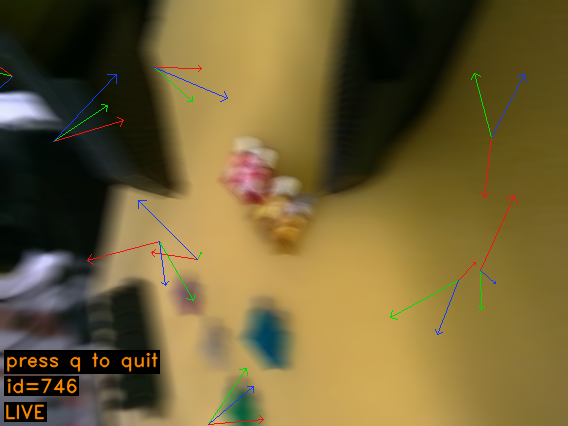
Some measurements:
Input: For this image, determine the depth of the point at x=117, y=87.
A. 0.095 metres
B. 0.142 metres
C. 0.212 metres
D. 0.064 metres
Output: D.
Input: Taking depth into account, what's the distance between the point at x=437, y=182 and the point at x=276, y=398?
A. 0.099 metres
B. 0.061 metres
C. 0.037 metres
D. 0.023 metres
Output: A.
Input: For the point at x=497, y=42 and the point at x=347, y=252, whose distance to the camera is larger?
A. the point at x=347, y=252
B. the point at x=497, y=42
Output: A.
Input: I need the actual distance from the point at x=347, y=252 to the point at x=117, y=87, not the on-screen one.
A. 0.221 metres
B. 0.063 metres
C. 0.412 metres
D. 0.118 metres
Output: B.
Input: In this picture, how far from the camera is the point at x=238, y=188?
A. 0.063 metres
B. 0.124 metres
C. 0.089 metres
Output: B.
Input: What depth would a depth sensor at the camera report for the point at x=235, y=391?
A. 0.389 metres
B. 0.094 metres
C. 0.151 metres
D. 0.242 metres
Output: C.
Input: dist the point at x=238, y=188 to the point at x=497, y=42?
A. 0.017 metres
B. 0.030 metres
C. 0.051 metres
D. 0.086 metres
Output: D.
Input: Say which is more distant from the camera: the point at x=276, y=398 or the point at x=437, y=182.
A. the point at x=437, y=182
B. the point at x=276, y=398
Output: B.
